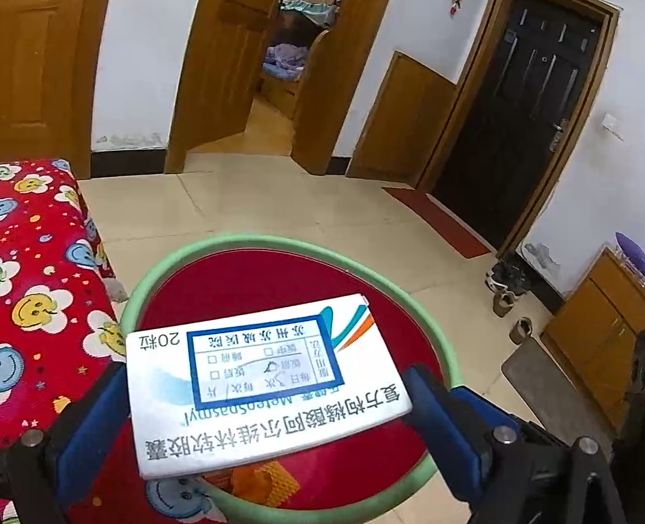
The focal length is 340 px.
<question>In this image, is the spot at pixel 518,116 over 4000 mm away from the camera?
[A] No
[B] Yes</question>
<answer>[A]</answer>
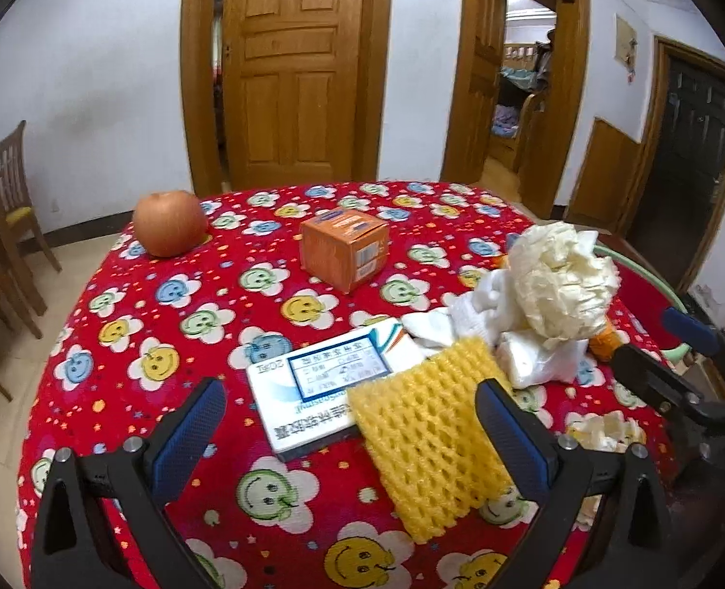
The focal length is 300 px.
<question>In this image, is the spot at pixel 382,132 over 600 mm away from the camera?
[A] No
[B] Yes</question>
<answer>[B]</answer>
